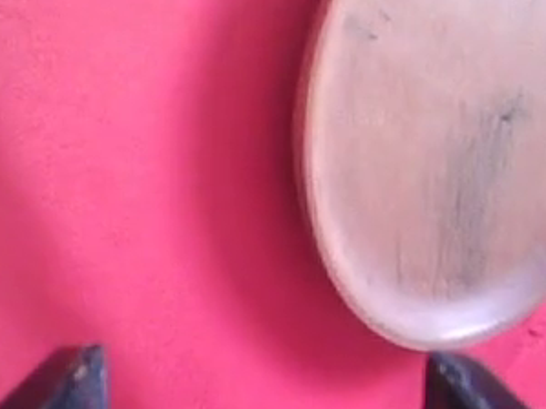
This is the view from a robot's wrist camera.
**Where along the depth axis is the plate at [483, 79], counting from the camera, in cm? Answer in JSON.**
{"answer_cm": 27.0}

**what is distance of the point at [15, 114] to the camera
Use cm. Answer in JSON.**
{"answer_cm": 18.9}

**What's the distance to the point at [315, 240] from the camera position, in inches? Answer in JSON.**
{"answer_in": 9.0}

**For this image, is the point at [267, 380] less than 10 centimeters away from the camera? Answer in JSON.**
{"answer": false}

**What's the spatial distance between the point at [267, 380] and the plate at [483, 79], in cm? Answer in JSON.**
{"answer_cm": 11.0}

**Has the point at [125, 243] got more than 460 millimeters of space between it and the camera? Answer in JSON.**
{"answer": false}

